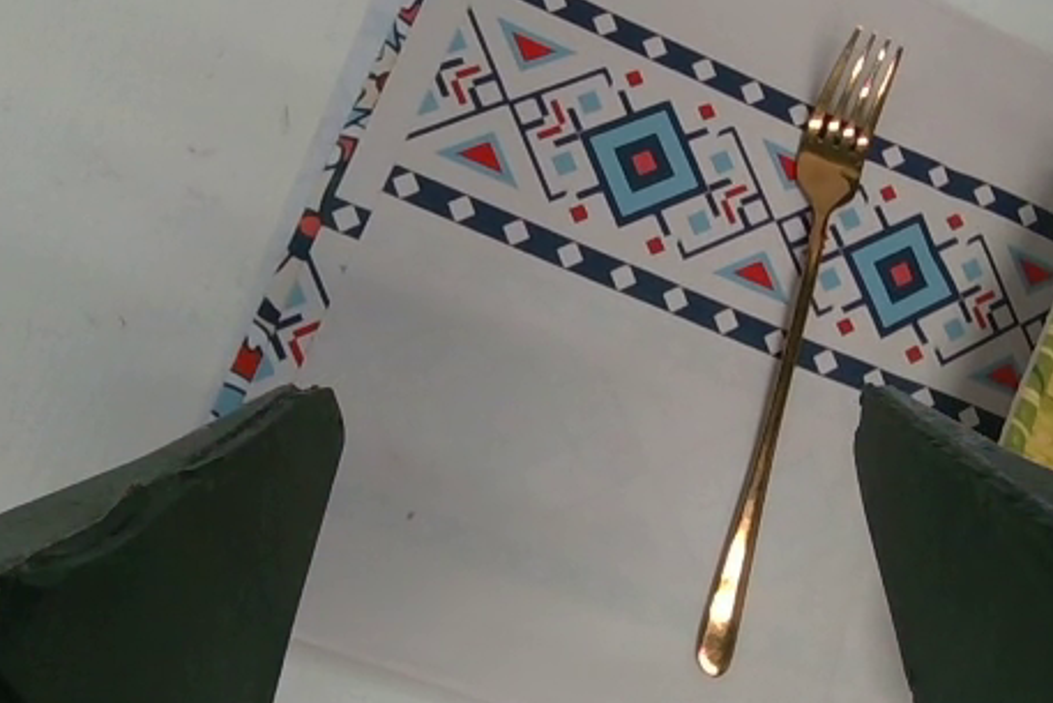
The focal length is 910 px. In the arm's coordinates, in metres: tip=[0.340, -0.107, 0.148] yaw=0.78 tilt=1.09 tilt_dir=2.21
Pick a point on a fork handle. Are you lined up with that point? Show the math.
Fork handle: pixel (733, 572)
Spot straight below the gripper: (483, 439)
Gap right in the picture ≈ 0.079 m
Gap up in the picture ≈ -0.039 m
Picture right, in the arm's axes = (cos(yaw), sin(yaw)) = (cos(0.78), sin(0.78)) = (0.711, 0.703)
Picture up, in the arm's axes = (-sin(yaw), cos(yaw)) = (-0.703, 0.711)
Move = gap right · picture right + gap up · picture up = 0.079 · (0.711, 0.703) + (-0.039) · (-0.703, 0.711) = (0.084, 0.028) m
Target = tip + move = (0.340, -0.107) + (0.084, 0.028) = (0.424, -0.079) m
Distance to move = √(0.084² + 0.028²) = 0.089 m
Lined up (within 0.02 m)? 0.089 ≥ 0.02, so no
